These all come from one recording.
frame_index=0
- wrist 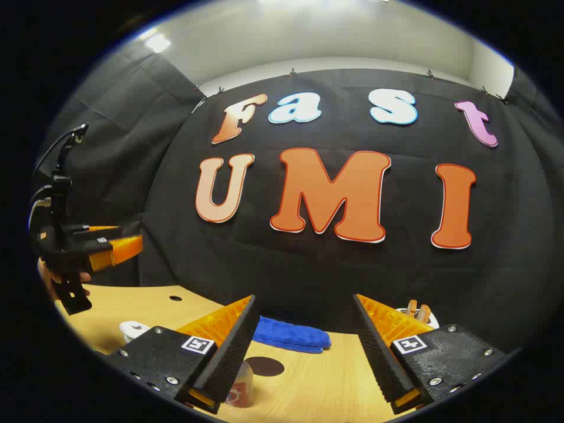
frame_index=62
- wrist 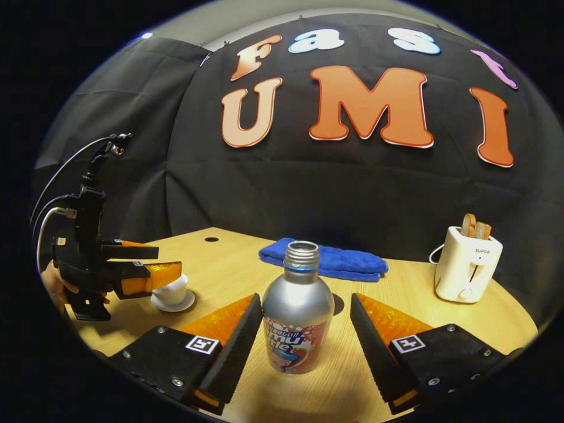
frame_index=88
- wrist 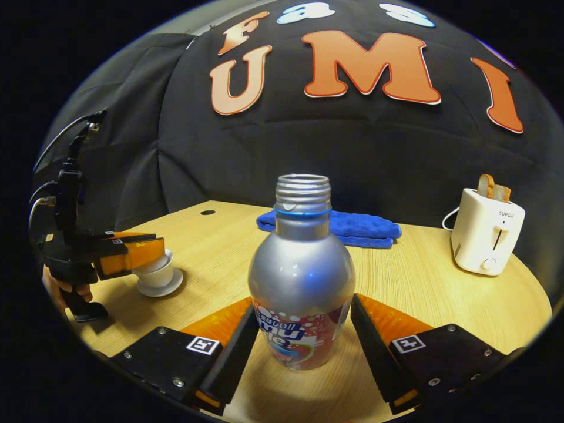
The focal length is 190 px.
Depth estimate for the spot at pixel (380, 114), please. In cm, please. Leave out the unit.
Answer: 33.3
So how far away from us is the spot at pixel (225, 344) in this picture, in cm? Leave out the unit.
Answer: 7.6
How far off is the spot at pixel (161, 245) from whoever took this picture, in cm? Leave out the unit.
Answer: 22.2
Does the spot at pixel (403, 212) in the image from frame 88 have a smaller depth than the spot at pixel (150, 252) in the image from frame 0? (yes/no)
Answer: Yes
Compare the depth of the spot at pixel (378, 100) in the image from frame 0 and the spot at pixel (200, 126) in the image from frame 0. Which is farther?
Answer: spot at pixel (200, 126) in the image from frame 0
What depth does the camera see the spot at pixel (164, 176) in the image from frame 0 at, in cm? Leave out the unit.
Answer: 87.7
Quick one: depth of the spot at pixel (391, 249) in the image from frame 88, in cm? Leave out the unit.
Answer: 34.1
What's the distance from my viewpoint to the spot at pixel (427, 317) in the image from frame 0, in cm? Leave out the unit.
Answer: 26.6
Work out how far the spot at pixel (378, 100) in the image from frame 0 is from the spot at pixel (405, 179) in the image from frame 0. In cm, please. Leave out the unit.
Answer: 39.2
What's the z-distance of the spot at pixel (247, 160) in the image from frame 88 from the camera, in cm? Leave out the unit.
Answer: 58.3
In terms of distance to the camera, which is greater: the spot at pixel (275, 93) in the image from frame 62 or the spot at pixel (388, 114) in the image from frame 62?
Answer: spot at pixel (275, 93) in the image from frame 62
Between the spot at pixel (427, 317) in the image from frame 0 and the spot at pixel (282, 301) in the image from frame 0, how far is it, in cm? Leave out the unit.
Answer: 43.3
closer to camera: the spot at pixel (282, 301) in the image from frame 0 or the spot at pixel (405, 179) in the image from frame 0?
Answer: spot at pixel (405, 179) in the image from frame 0
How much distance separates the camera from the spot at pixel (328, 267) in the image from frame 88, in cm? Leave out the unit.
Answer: 8.7
